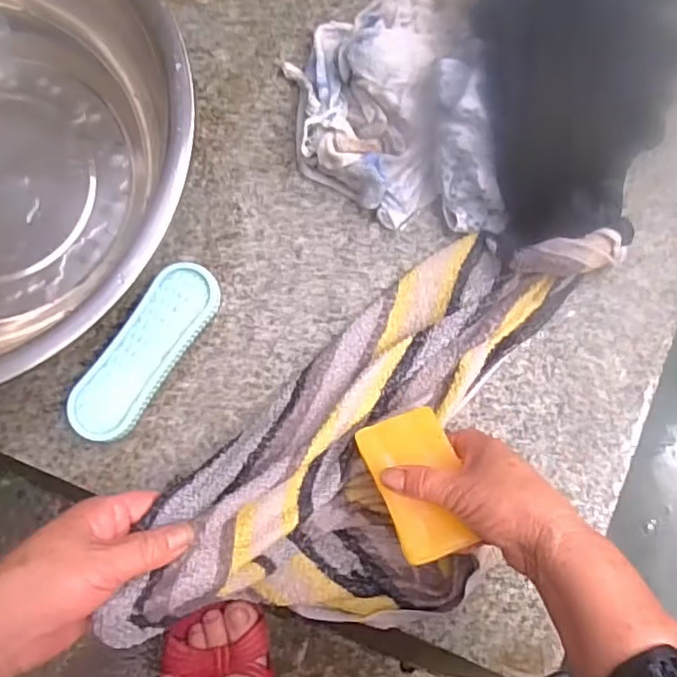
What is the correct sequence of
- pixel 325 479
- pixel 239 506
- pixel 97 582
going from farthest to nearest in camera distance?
pixel 325 479, pixel 239 506, pixel 97 582

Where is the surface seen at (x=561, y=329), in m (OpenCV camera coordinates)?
(0.186, -0.007, 0.503)

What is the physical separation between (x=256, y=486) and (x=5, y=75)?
0.434 m

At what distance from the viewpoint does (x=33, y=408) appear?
1.601 ft

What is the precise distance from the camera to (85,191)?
1.711 feet

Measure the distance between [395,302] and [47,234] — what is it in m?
0.301

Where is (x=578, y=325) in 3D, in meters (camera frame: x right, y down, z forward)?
(0.200, -0.011, 0.503)

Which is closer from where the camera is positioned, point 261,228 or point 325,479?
point 325,479

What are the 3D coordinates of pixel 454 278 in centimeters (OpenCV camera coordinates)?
(9.6, -5.0, 50.0)

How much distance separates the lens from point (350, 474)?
1.514ft

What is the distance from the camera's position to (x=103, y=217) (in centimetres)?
51.7

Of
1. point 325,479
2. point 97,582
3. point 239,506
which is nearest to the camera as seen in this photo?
point 97,582

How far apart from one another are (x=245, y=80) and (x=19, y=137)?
20.4cm

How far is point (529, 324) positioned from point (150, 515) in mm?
325

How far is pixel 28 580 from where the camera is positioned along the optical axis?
0.999 ft

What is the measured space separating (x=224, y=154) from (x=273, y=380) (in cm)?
20.3

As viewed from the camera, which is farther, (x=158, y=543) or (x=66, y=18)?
(x=66, y=18)

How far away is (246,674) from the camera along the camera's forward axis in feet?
1.600

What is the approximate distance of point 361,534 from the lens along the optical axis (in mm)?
470

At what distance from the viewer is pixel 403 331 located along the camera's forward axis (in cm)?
49.7

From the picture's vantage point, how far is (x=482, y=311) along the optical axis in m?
0.484

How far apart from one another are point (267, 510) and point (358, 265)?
0.214m

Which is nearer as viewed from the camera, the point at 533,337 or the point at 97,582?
the point at 97,582
